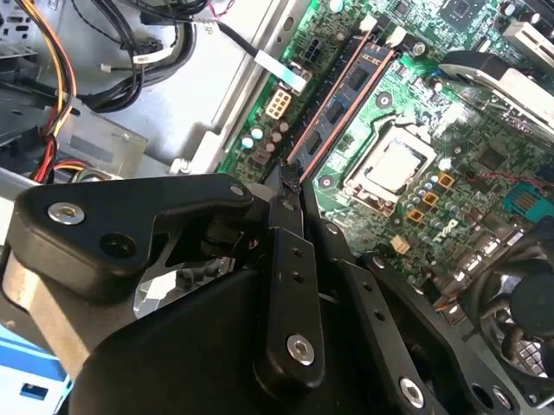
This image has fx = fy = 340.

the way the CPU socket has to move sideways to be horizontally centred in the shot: left.
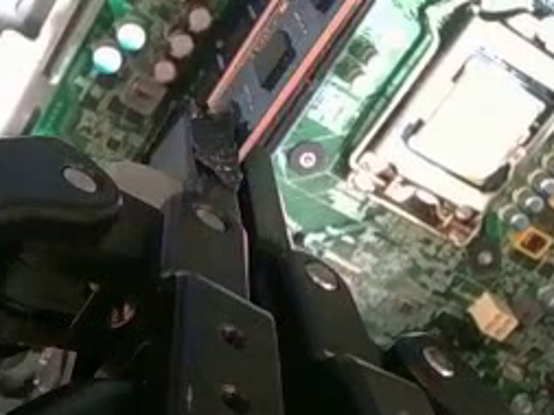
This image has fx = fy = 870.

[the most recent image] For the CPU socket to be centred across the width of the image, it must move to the left.
